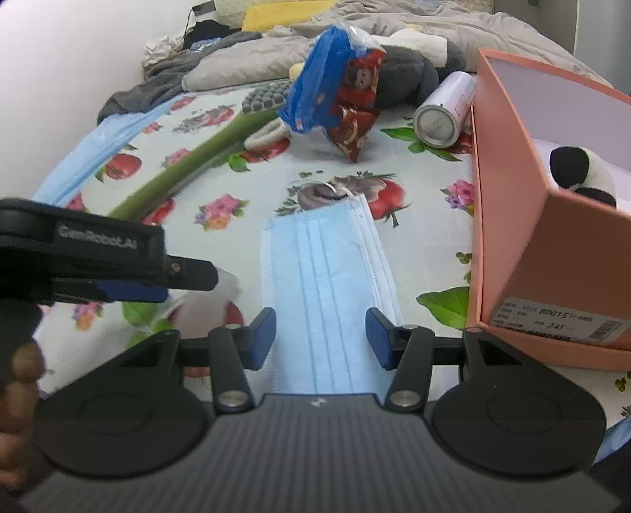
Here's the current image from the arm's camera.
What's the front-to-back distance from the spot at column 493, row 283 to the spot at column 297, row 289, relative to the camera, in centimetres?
8.0

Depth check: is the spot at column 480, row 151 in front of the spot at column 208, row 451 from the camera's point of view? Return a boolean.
False

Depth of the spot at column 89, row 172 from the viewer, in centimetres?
42.8

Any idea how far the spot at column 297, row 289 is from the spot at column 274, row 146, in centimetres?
22.6

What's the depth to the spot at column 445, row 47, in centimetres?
37.5

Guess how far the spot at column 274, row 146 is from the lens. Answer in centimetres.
36.3

